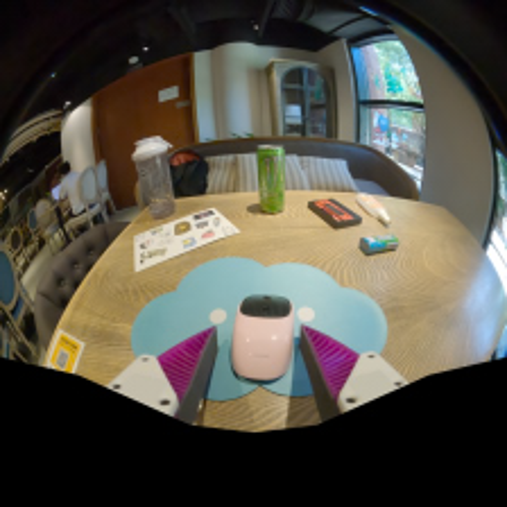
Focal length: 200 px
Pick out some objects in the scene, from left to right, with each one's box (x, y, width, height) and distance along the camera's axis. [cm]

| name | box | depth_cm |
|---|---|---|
| clear plastic water bottle | [131, 136, 43, 84] | 36.7 |
| blue cloud-shaped placemat | [131, 258, 256, 143] | 25.7 |
| white sticker sheet | [134, 208, 106, 64] | 39.8 |
| black backpack | [170, 149, 38, 48] | 117.6 |
| striped cushion | [206, 154, 32, 41] | 126.4 |
| pink and black device | [231, 294, 63, 86] | 16.9 |
| striped cushion | [235, 154, 75, 38] | 118.1 |
| green beverage can | [258, 145, 27, 68] | 36.8 |
| striped cushion | [299, 156, 59, 36] | 111.7 |
| black and red box | [308, 199, 54, 30] | 40.7 |

